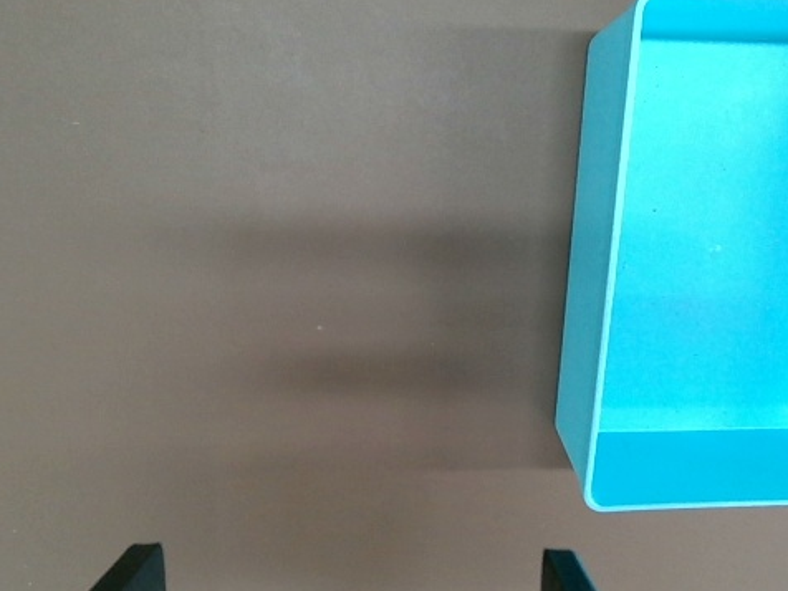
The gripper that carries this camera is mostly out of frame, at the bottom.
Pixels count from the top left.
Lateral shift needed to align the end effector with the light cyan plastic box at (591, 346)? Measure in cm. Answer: Right 13.9 cm.
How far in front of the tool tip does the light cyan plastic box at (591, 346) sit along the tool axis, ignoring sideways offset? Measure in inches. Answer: 10.3 in.
